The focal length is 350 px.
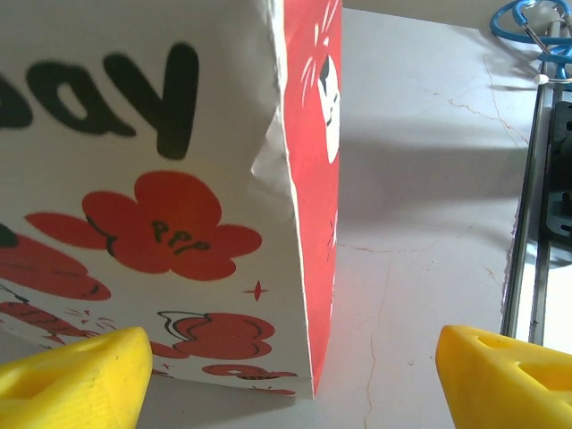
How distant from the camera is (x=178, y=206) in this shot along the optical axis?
0.267 feet

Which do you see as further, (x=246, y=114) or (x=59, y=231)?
(x=59, y=231)

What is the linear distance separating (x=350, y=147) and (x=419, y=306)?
0.618 ft

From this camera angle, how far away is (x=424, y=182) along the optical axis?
356mm

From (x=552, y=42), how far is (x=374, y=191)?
34.0cm

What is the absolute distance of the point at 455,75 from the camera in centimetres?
45.9

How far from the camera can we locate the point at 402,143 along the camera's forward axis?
15.40 inches

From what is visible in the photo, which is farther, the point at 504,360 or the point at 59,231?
the point at 59,231

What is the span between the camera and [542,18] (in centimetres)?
50.8

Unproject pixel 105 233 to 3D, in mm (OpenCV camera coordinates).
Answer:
(-48, 5, 93)

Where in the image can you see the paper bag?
(135, 180)

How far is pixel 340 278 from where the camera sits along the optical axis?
11.82 inches

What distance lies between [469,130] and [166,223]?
0.40 m

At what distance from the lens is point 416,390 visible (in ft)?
0.81

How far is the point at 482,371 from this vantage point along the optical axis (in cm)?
7.3

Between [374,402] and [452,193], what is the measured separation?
0.21 m

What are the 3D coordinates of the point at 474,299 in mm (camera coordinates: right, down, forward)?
(152, 70, 282)
